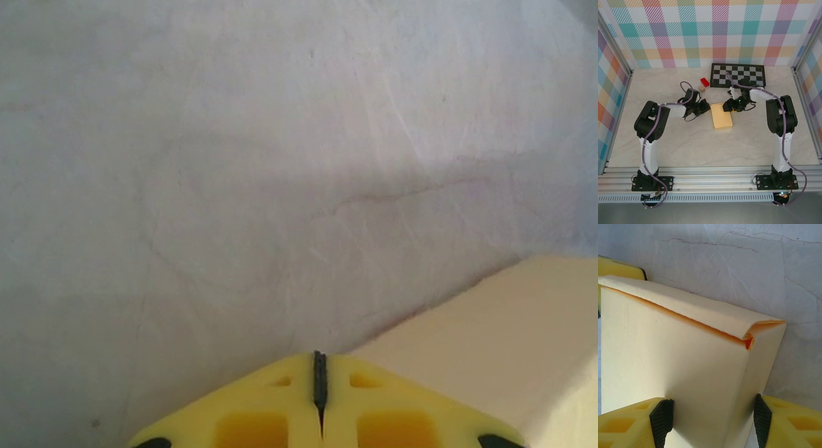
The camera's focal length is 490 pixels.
(1) Depth of the paper box seen at [549, 348] from the viewer (centimeters)? No need to be exact. Number only.
Solution: 11
(2) how far away is the spot at [151, 145] from the paper box seen at [549, 348]
Answer in centimeters. No need to be exact. Number only.
Solution: 9
(3) Guess how far the spot at [325, 435] is from the lens. Answer in centimeters. No need to be exact. Number only.
Solution: 6
(4) If I drew a straight line from the spot at [63, 182] to the spot at [198, 426], how long would it be (centimeters)? No need to be exact. Number only.
Solution: 4
(5) Tell me the distance from the viewpoint to the spot at [151, 145]. Answer in centimeters. No need to be exact. Number only.
Solution: 7
(6) What's the z-distance of the spot at [63, 182] from the camera (centimeters)? No need to be exact. Number only.
Solution: 7
